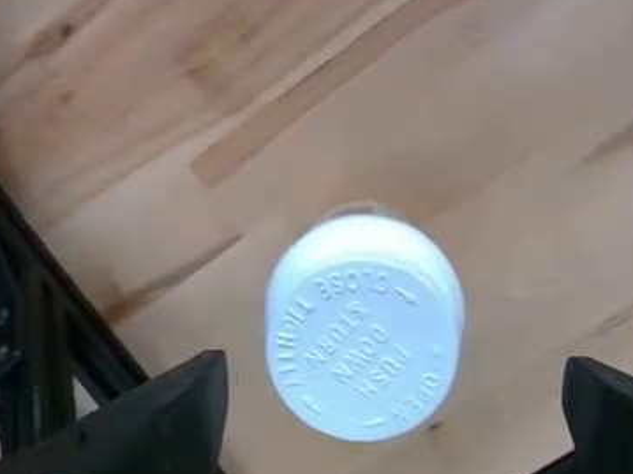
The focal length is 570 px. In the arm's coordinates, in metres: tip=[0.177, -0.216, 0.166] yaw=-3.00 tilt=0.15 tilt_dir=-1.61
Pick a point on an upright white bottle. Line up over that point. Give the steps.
Upright white bottle: at (364, 351)
Where the gripper would land: (388, 328)
Error right in the picture ~ -0.007 m
Error up in the picture ~ -0.006 m
Picture right, in the arm's axes = (cos(yaw), sin(yaw)) = (cos(-3.00), sin(-3.00)) = (-0.990, -0.141)
Picture up, in the arm's axes = (-sin(yaw), cos(yaw)) = (0.141, -0.990)
Move = error right * picture right + error up * picture up = -0.007 * (-0.990, -0.141) + (-0.006) * (0.141, -0.990) = (0.006, 0.007) m
Goal = tip + move = (0.177, -0.216) + (0.006, 0.007) = (0.183, -0.209) m
Length of the move = sqrt(0.006**2 + 0.007**2) = 0.009 m
Lined up to begin with (within 0.02 m)? 0.009 < 0.02, so yes
